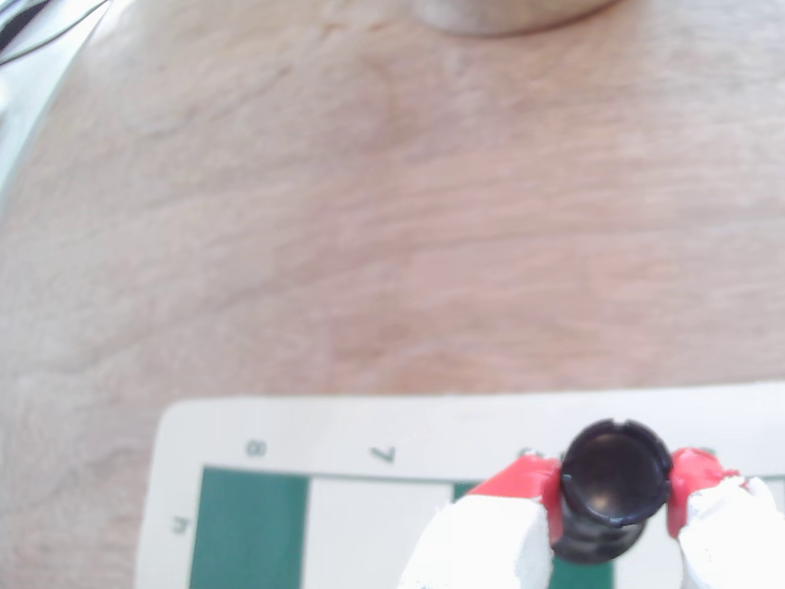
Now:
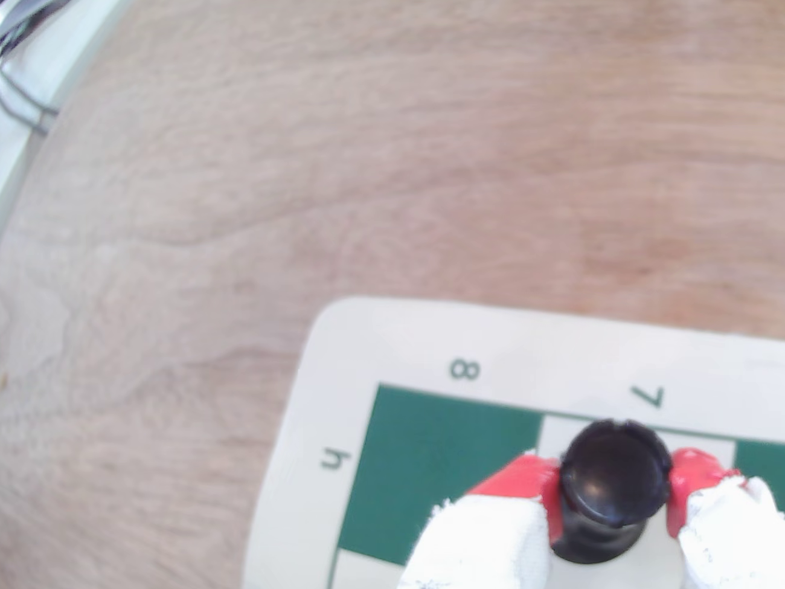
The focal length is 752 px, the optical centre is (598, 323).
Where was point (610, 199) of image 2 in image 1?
[353, 296]
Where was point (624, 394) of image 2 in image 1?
[365, 455]
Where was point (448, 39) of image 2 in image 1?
[241, 176]
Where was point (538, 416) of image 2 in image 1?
[308, 479]
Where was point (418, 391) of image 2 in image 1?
[228, 468]
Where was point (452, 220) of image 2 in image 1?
[244, 331]
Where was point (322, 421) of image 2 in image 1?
[170, 498]
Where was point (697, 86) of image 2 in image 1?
[424, 183]
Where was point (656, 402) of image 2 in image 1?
[389, 458]
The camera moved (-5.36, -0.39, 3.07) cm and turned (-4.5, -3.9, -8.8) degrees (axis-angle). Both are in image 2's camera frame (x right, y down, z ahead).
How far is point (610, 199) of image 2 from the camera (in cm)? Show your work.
In image 1: (353, 296)
Lens distortion: too large to triangulate
Depth ~ 16.8 cm
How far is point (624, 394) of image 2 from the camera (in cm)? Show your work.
In image 1: (365, 455)
Lens distortion: too large to triangulate
Depth ~ 14.8 cm
